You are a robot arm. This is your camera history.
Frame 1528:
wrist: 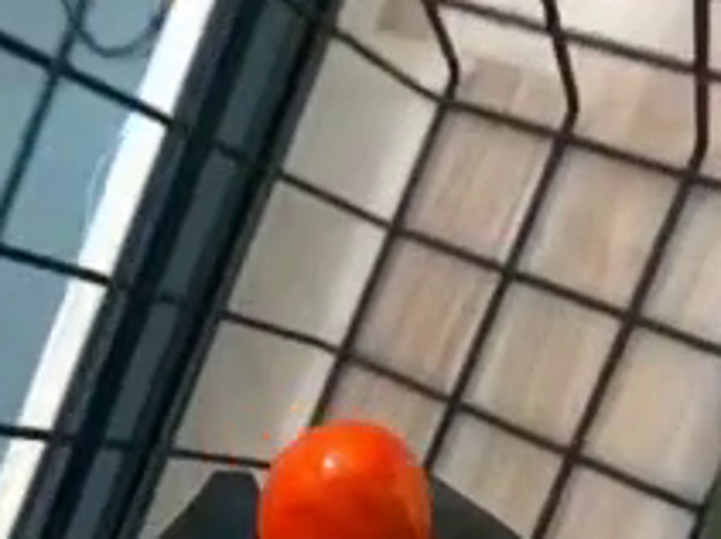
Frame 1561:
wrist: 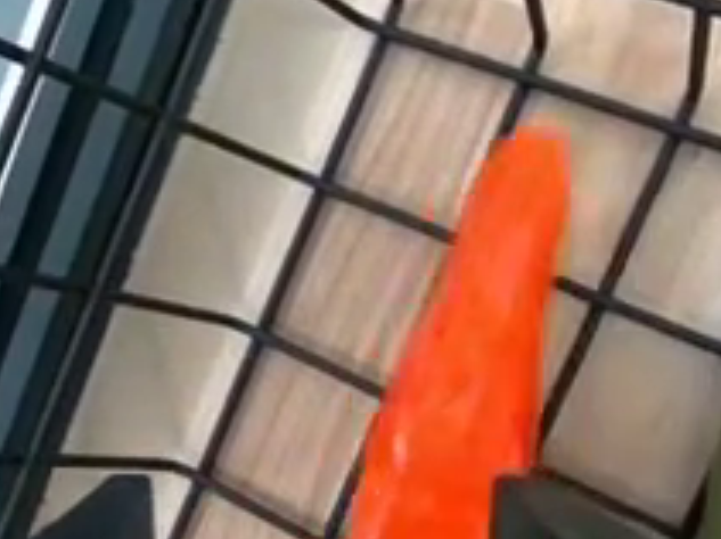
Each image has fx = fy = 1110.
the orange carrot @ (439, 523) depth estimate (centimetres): 14.9
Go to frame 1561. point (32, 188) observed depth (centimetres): 19.1
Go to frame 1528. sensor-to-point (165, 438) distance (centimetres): 23.6
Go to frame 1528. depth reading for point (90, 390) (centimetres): 23.1
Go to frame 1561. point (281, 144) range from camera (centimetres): 19.6
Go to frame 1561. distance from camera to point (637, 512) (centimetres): 17.5
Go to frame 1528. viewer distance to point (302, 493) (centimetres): 7.9
